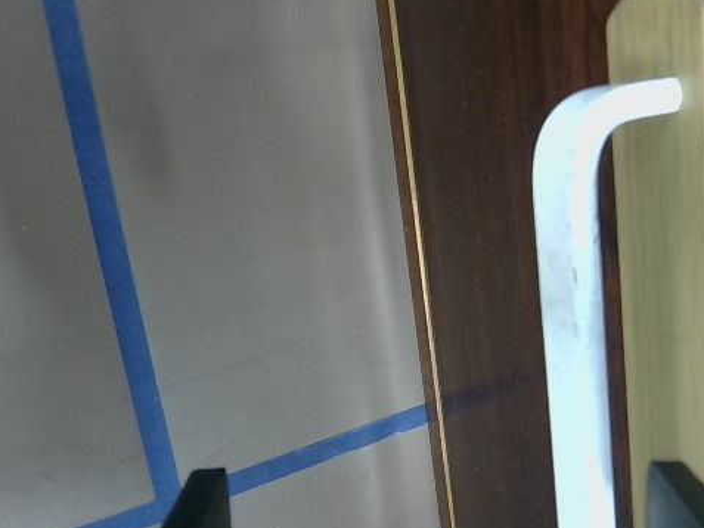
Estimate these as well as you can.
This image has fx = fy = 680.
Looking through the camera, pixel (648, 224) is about 0.158 meters away.
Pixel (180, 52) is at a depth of 0.253 meters.
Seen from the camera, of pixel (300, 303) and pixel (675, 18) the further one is pixel (300, 303).
